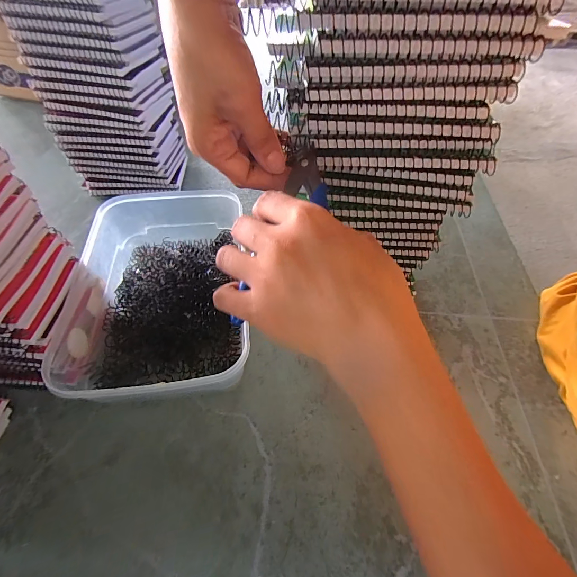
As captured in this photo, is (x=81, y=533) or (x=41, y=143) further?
(x=41, y=143)

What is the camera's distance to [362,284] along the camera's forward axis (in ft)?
0.50

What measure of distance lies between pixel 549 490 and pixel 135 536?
1.082ft

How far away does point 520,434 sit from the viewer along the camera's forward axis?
28.4 cm

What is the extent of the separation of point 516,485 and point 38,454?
401 millimetres

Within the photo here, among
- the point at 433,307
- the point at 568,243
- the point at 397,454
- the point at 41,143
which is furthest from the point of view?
the point at 568,243

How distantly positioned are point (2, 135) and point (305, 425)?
77.0 cm

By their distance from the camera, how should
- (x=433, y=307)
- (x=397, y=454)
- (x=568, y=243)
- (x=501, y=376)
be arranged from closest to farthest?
(x=397, y=454)
(x=501, y=376)
(x=433, y=307)
(x=568, y=243)

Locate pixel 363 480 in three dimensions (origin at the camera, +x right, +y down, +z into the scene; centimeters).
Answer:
(6.1, 15.6, 26.1)

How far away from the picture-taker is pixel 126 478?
0.27m

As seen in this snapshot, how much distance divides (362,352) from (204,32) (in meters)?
0.18

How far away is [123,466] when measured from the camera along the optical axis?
27.1 cm

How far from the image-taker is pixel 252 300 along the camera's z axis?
0.17m

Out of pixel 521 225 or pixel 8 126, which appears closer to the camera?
pixel 8 126

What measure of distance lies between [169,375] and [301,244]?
0.21m

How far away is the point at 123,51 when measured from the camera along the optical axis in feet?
1.12

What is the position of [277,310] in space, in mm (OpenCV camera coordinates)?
(-6, 12, 169)

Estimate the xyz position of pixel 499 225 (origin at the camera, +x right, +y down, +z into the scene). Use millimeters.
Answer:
(295, -88, 448)

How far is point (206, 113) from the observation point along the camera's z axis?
19.1 cm

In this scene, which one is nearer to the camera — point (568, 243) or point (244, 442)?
point (244, 442)

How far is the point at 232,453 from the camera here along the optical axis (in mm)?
276

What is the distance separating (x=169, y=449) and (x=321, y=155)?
274 millimetres

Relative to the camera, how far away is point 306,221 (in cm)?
16.2
